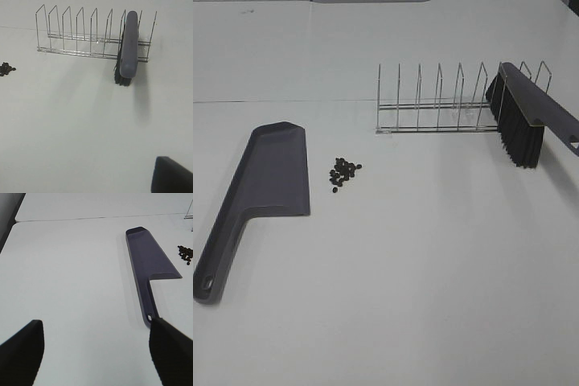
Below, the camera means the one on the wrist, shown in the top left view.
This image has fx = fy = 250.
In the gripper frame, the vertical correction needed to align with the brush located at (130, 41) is 1.0 inches up.
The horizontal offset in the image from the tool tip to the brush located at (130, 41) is 4.5 inches right.
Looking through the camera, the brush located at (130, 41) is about 18.5 inches away.
